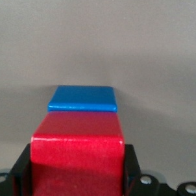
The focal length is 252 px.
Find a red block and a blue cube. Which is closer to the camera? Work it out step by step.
Red block: pixel (76, 167), depth ≈ 13.9 cm
Blue cube: pixel (84, 98), depth ≈ 19.4 cm
Comparison: 13.9 < 19.4
Closer: red block
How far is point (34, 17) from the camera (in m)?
0.211
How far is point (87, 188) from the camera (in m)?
0.140
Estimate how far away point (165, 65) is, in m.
0.221
